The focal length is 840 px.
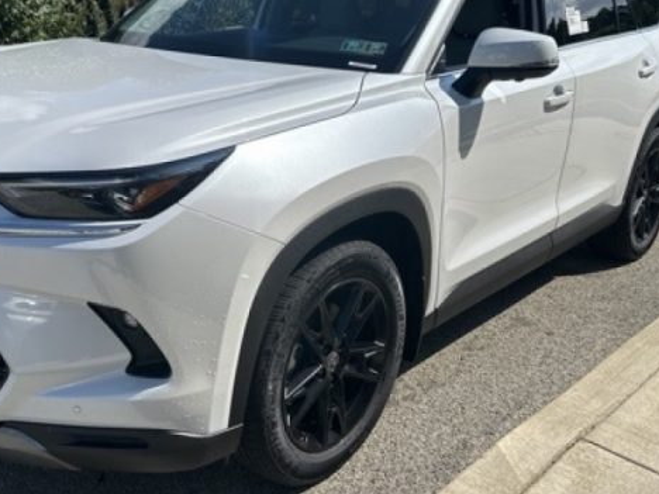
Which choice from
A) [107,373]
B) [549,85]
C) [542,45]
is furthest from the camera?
[549,85]

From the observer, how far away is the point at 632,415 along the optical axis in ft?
11.4

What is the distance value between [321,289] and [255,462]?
578 millimetres

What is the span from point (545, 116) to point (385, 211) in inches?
48.4

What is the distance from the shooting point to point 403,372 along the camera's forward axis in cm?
375

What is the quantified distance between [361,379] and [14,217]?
4.56 ft

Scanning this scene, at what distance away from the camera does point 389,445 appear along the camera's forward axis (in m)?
3.22

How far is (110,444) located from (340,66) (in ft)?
5.15

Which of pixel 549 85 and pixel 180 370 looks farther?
pixel 549 85

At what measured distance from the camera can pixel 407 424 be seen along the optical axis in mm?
3354

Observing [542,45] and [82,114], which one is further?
[542,45]

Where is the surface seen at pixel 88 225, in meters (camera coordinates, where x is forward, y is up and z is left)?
(2.13, 0.05, 0.63)

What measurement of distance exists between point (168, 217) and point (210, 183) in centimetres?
15

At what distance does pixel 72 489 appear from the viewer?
111 inches

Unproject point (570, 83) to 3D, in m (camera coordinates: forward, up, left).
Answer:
(3.88, 0.74, -1.08)

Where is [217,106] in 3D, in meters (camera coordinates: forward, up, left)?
(2.49, 0.42, 0.34)

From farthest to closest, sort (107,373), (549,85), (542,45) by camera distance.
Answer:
1. (549,85)
2. (542,45)
3. (107,373)

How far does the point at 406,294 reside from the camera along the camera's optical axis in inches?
126

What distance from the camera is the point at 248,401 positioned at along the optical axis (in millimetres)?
2520

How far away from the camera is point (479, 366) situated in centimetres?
384

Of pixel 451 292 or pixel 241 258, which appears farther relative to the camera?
pixel 451 292

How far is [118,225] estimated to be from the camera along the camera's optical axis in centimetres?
214

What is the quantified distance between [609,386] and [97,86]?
7.94 ft
